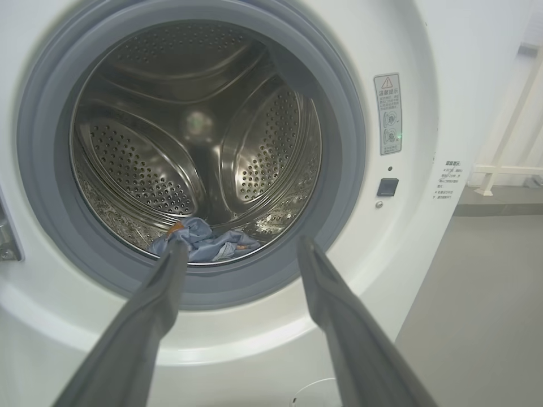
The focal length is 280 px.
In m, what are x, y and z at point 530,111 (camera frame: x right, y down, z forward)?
(1.123, -0.402, 1.238)

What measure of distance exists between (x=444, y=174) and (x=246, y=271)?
0.826 feet

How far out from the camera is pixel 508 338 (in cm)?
71.4

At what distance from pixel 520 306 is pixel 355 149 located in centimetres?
90.0

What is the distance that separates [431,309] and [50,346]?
845 mm

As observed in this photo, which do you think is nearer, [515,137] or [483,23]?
[483,23]

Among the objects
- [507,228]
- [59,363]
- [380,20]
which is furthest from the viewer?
[507,228]

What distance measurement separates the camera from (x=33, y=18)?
0.164 metres

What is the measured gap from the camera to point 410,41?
0.241 meters

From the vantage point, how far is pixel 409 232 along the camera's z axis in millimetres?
338

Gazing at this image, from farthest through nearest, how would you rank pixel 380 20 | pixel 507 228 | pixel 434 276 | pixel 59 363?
pixel 507 228, pixel 434 276, pixel 59 363, pixel 380 20

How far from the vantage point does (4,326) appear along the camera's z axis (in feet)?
0.815

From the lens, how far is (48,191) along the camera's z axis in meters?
0.217

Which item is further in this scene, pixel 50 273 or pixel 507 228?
pixel 507 228

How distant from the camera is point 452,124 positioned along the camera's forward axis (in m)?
0.282

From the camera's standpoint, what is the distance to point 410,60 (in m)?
0.251

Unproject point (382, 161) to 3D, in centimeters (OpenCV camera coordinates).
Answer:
(11.6, -4.4, 30.1)

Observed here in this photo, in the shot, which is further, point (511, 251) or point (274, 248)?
point (511, 251)

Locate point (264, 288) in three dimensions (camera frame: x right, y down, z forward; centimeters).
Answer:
(-0.9, 10.5, 34.7)

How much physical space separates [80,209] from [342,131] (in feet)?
0.884

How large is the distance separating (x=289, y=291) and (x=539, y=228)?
57.78 inches

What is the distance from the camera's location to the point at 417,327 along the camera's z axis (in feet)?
2.370

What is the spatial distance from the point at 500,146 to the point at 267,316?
145.6 centimetres
